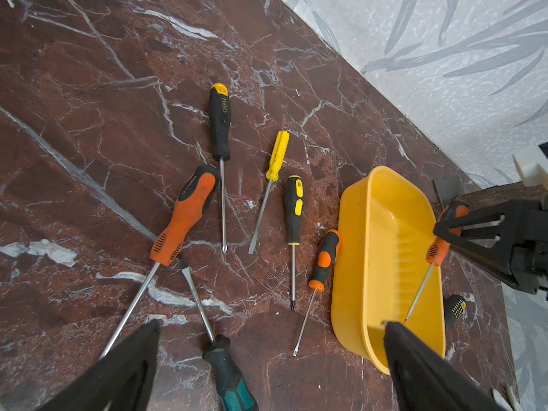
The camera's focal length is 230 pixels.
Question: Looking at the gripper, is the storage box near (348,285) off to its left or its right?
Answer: Right.

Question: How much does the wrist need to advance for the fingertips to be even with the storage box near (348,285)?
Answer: Roughly 5.8 in.

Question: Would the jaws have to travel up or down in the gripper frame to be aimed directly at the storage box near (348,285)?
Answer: Down.

